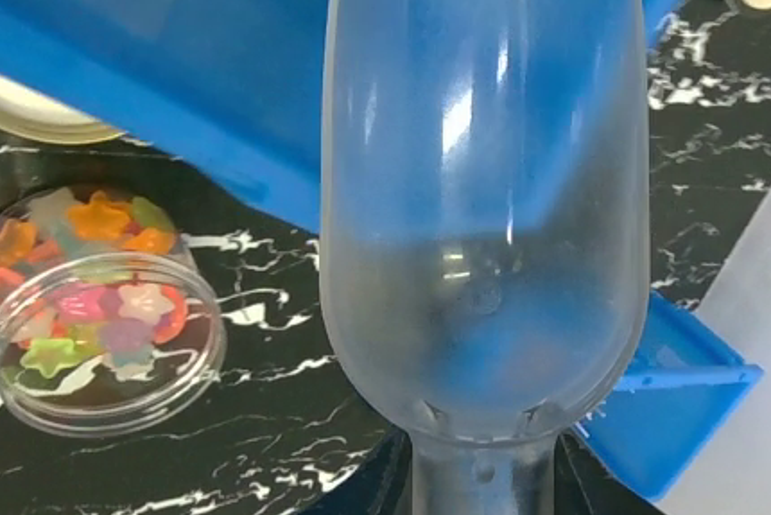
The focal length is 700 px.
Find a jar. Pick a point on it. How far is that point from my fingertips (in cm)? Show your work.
Where the fingertips would meet: at (482, 426), depth ~ 14.9 cm
Jar: at (103, 331), depth ~ 28.2 cm
Ahead = object depth - fingertip depth = 28.2 - 14.9 = 13.3 cm
Right of the fingertips ~ -15.5 cm
Down from the fingertips ~ -2.1 cm
Straight-line distance = sqrt(ahead**2 + right**2 + down**2) = sqrt(13.3**2 + (-15.5)**2 + (-2.1)**2) = 20.5 cm
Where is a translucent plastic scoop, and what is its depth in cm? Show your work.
Position in the image: (486, 142)
Edge pixels: (329, 326), (641, 326)
Size in pixels = 641 - 329 = 312 px
Physical size ~ 5.7 cm
Depth = focal length * physical size / size in pixels = 700 * 5.7 / 312 = 12.8 cm
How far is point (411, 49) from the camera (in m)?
0.125
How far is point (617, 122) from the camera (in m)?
0.129
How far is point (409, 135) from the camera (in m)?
0.124
